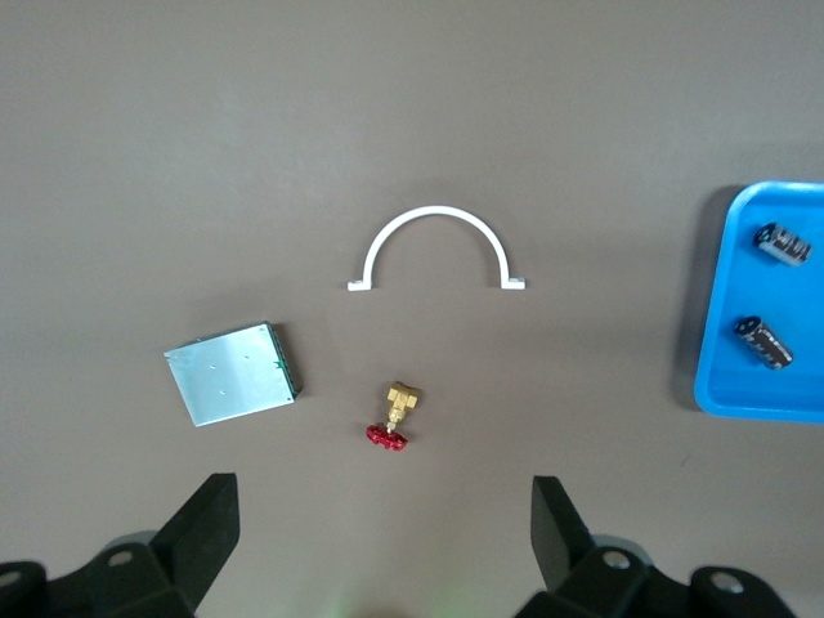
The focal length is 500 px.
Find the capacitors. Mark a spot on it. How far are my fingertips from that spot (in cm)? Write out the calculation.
Where the fingertips would meet: pixel (384, 503), depth ≈ 16.4 cm
Capacitors: pixel (783, 242), depth ≈ 52.3 cm
Forward = object depth - fingertip depth = 52.3 - 16.4 = 35.9 cm
Right of the fingertips ≈ 39.9 cm
Down from the fingertips ≈ -13.8 cm
Straight-line distance = √(forward² + right² + down²) = √(35.9² + 39.9² + (-13.8)²) = 55.4 cm
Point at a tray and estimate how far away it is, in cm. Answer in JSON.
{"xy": [725, 385], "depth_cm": 59.1}
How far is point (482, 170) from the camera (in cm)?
55.1
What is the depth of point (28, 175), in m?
0.575
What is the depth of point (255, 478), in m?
0.654
